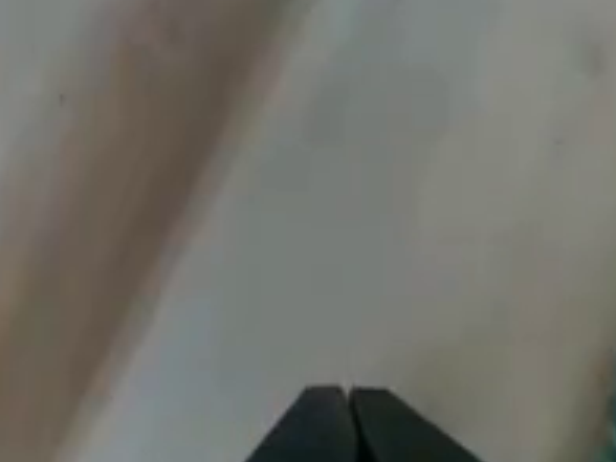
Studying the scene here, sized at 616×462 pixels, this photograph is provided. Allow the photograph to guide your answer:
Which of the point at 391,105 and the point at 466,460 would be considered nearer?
the point at 466,460

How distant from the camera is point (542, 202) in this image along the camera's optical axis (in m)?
0.113

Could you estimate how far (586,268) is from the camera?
0.115 meters

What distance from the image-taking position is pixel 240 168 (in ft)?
0.354

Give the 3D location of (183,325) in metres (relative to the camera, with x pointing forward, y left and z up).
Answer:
(0.108, 0.013, -0.010)

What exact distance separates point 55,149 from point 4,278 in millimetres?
14

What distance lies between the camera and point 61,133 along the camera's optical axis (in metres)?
0.105

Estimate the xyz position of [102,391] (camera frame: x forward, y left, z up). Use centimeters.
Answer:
(10.7, 2.2, -1.7)

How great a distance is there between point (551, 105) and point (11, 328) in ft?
0.206

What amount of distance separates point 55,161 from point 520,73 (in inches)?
1.99

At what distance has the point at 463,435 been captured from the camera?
0.374ft

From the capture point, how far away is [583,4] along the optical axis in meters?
0.112

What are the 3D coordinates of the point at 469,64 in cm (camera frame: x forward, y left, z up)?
(11.1, -1.7, 1.8)

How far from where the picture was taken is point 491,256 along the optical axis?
113 millimetres

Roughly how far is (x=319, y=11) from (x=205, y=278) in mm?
31

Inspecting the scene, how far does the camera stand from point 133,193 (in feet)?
0.349

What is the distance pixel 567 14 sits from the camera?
11.2 centimetres

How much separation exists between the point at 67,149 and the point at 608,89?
59 mm

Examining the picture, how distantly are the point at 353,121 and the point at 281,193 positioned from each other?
1.1 centimetres

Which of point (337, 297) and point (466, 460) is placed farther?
point (337, 297)
